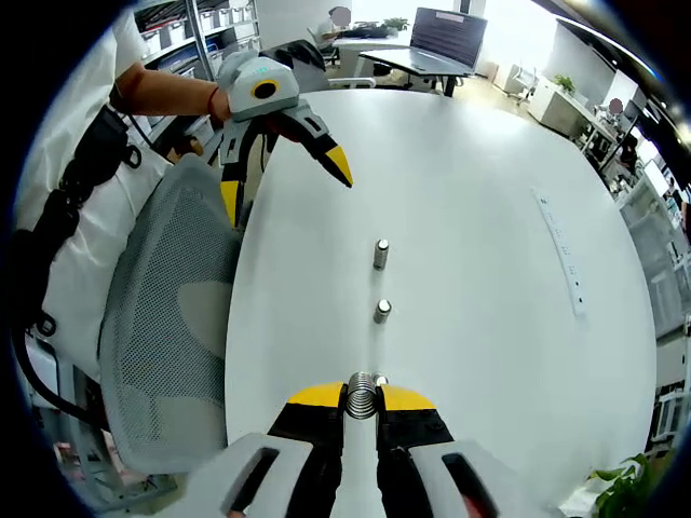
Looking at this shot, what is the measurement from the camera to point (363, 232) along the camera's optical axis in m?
0.329

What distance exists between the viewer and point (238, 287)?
0.298m

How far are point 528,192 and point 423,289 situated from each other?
362 millimetres

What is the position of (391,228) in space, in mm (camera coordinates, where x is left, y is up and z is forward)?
(-53, 71, 332)

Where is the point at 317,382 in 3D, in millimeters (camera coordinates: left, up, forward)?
(45, -127, 250)

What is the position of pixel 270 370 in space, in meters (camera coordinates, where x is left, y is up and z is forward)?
(0.106, -0.118, 0.255)

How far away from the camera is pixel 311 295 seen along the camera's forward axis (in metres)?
0.293

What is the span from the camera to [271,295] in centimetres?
29.4

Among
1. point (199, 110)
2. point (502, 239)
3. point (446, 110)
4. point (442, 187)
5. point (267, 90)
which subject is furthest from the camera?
point (446, 110)

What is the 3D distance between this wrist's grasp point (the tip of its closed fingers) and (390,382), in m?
0.145

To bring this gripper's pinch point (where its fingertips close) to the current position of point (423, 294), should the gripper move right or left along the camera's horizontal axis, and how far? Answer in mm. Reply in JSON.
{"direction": "right", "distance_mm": 85}

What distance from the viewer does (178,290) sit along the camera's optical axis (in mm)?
249

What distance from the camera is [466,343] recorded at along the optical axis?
264mm

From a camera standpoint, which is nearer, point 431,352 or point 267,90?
point 267,90

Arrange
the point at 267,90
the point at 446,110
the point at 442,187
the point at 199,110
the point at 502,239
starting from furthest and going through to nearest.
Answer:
the point at 446,110, the point at 442,187, the point at 502,239, the point at 199,110, the point at 267,90

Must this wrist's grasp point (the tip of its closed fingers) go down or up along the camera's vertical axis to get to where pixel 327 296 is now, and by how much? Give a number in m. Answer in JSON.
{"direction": "up", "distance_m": 0.036}

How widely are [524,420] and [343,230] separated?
39.6cm

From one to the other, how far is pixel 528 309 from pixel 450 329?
5.70 inches

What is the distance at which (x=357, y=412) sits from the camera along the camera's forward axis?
0.097 m

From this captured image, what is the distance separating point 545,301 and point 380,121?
51.6 centimetres

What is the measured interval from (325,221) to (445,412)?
0.314m

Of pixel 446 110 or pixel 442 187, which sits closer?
pixel 442 187

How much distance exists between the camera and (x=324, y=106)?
19.72 inches

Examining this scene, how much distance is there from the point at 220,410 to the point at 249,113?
0.383m

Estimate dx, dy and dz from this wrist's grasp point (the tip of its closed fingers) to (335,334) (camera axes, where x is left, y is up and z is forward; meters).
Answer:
(0.029, -0.009, 0.148)

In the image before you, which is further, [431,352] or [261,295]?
[261,295]

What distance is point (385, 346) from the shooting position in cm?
26.6
